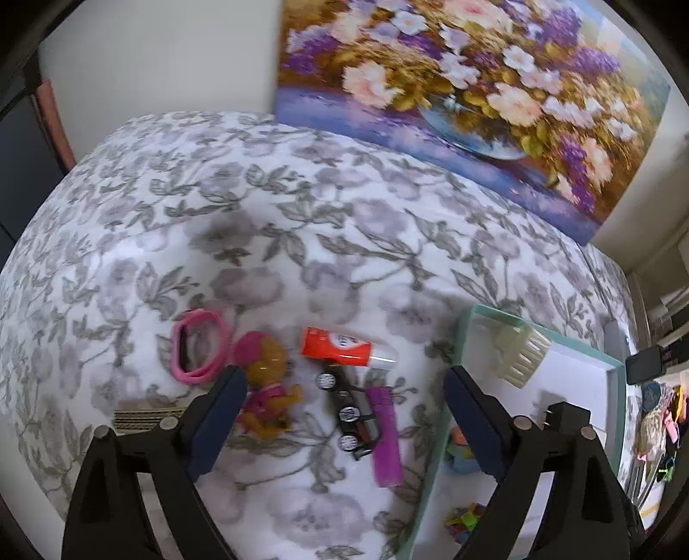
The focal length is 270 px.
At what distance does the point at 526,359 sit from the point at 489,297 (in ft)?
0.299

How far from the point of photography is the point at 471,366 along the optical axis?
21.2 centimetres

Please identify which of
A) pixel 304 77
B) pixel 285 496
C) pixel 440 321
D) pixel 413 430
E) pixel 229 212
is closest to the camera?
pixel 285 496

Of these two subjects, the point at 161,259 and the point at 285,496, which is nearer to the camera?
the point at 285,496

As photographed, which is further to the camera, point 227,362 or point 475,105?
point 475,105

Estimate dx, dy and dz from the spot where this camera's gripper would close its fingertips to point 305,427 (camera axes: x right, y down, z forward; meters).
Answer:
(-0.028, 0.064, 0.051)

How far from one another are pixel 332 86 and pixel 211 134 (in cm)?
21.7

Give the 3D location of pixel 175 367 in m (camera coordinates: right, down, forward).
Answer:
(-0.131, 0.056, 0.172)

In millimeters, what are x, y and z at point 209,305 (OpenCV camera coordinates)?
(-121, 9, 216)

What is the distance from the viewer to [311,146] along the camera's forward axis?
1.109 feet

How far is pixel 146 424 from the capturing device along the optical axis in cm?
14.9

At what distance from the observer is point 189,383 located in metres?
0.182

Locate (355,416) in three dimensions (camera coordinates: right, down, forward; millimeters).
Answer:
(8, 78, 159)

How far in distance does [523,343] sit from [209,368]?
0.812 feet

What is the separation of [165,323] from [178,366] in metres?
0.054

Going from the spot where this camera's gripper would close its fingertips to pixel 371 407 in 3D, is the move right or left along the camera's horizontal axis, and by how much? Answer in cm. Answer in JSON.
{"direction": "right", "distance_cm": 1.9}

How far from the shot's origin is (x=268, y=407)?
164 mm

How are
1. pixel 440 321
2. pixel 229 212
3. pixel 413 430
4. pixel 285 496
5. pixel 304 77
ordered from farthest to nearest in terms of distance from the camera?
pixel 304 77 > pixel 229 212 > pixel 440 321 > pixel 413 430 > pixel 285 496

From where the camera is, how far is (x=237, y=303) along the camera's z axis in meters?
0.221

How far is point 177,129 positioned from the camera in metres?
0.361

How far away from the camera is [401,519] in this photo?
15.0cm

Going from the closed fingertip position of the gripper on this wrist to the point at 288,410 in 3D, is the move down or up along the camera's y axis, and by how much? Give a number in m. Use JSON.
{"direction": "down", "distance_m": 0.052}

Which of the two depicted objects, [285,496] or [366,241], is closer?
[285,496]

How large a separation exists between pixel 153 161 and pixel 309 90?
0.280 m

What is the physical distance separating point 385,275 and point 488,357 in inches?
4.97

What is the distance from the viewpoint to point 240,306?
219 mm

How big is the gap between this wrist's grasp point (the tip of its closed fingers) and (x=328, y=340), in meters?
0.063
